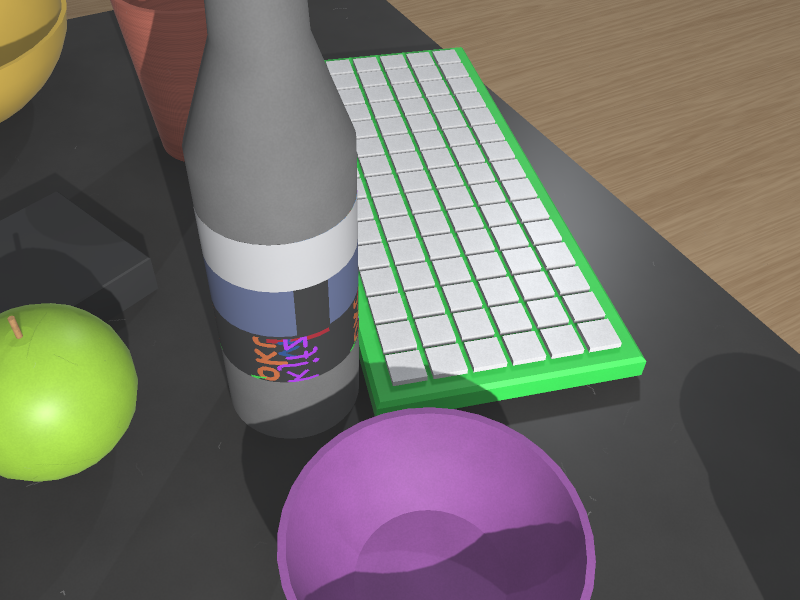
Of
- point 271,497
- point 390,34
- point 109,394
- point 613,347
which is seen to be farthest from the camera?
point 390,34

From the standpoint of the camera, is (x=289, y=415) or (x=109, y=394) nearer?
(x=109, y=394)

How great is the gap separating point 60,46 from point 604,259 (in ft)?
1.16

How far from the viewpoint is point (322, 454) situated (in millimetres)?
309

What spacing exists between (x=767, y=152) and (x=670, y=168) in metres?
0.22

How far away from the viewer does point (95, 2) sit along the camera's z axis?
2.02m

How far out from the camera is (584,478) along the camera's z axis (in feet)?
1.15

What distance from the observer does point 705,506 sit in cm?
34.1

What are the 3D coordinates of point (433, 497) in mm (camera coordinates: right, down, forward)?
(14, 81, 332)

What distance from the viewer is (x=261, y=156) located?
0.837ft

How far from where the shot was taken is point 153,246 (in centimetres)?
44.4

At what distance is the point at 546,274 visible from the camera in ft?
1.37

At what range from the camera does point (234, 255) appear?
0.28 meters

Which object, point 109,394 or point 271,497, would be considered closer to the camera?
point 109,394

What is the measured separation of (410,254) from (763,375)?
7.22 inches

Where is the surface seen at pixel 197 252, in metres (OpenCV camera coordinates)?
(-0.111, -0.026, 0.442)

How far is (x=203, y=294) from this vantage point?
42.0cm

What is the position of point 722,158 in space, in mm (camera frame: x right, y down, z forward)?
(652, -286, 1634)

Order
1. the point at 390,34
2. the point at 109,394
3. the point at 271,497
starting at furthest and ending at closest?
the point at 390,34 → the point at 271,497 → the point at 109,394

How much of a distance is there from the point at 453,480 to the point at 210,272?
12.9 cm

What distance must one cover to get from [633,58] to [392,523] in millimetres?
1800

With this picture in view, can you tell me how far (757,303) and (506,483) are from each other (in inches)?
45.89

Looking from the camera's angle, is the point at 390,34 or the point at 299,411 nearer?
the point at 299,411
